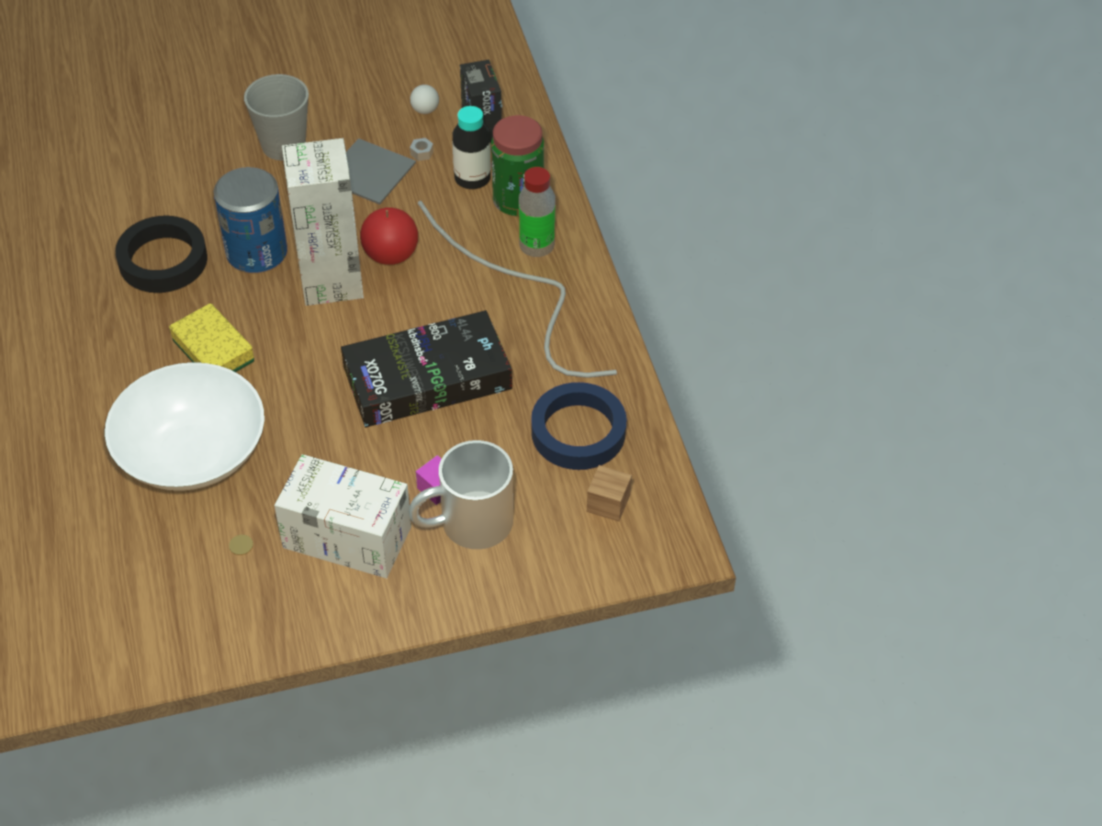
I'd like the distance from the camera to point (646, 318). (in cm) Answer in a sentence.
The range from the camera to point (646, 318) is 313 centimeters.
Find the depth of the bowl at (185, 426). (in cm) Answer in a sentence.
Looking through the camera, the bowl at (185, 426) is about 194 centimeters away.
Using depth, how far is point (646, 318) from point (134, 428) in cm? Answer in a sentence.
The distance from point (646, 318) to point (134, 428) is 138 centimeters.
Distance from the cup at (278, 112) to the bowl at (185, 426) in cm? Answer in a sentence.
The 3D distance between the bowl at (185, 426) and the cup at (278, 112) comes to 49 centimeters.
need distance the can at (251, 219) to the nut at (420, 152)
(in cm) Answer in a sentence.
The straight-line distance between the can at (251, 219) and the nut at (420, 152) is 28 centimeters.
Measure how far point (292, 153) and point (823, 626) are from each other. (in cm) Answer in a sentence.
A straight line from point (292, 153) to point (823, 626) would be 123 centimeters long.
